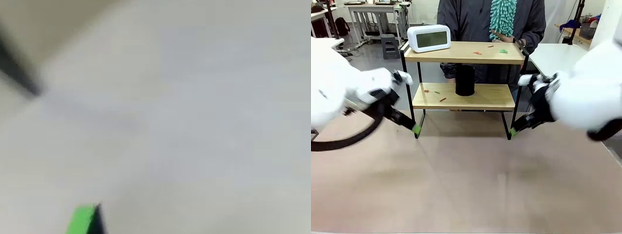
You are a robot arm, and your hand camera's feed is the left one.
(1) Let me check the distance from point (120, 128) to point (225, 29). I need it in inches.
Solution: Roughly 4.6 inches.
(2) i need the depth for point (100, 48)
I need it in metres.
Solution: Roughly 0.335 metres.
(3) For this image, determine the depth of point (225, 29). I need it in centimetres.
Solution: Roughly 34.4 centimetres.
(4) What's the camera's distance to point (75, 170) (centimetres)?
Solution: Roughly 32.1 centimetres.
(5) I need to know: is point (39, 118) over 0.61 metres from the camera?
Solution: No.
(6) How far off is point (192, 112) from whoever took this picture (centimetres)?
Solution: Roughly 33.2 centimetres.
